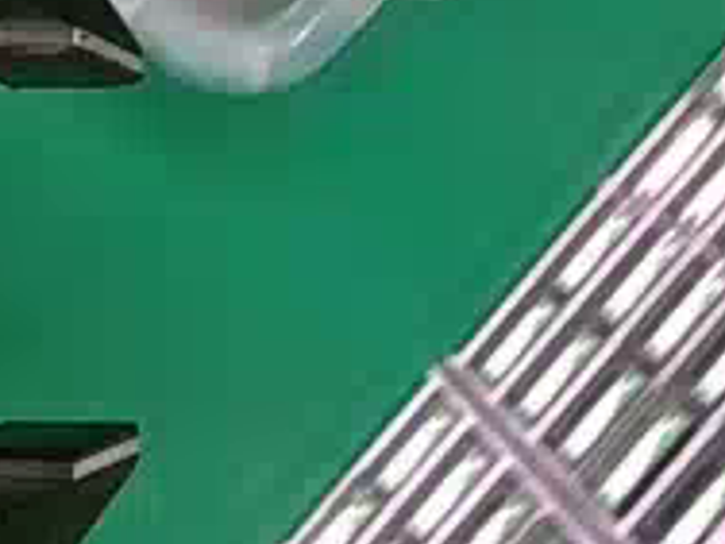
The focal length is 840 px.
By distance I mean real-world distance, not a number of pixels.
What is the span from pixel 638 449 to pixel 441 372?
158 mm

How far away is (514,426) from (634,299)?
10.9 cm

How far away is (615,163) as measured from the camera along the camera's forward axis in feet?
1.828

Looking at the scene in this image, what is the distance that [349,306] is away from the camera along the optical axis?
514mm

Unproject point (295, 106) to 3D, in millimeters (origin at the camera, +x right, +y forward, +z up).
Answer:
(-32, 431, 84)

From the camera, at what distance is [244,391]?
510mm

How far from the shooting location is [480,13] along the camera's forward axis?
452mm

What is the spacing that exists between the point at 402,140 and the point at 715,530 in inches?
10.52

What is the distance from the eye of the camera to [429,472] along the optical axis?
0.534 metres

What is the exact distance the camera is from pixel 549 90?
50.1 cm

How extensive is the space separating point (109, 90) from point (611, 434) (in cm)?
31.7

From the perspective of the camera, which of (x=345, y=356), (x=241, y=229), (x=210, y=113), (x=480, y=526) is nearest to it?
(x=210, y=113)

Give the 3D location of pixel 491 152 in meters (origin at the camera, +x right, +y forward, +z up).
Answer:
(0.080, 0.505, 0.073)

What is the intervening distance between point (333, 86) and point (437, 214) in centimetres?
11.4

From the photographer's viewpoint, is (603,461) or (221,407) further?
(221,407)

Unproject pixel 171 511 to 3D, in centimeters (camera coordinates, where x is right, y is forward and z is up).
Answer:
(-11.3, 53.1, -14.5)

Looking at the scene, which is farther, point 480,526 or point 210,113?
point 480,526

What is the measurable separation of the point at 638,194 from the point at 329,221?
209 millimetres

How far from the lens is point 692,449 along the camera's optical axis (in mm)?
430

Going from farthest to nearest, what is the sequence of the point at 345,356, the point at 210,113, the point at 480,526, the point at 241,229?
the point at 345,356 → the point at 480,526 → the point at 241,229 → the point at 210,113

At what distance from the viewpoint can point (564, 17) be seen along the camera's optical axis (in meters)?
0.480

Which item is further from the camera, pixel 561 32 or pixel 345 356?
pixel 345 356

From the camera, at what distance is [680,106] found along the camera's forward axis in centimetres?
54.0
